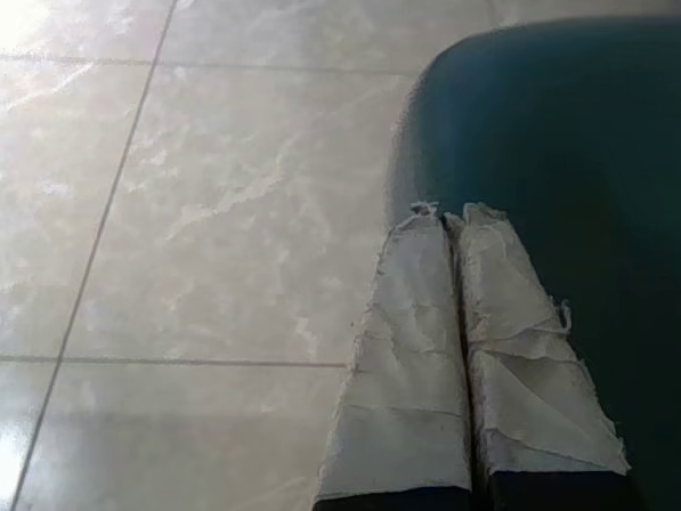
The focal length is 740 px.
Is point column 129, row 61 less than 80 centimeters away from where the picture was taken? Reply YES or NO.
NO.
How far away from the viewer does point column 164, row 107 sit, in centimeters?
Roughly 123.3 centimeters.
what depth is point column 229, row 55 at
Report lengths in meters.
Roughly 1.339 meters.
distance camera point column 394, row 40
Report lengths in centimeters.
Roughly 139.5 centimeters.
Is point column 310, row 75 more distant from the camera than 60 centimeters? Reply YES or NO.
YES.
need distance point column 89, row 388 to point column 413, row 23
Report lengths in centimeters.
Roughly 93.3 centimeters.
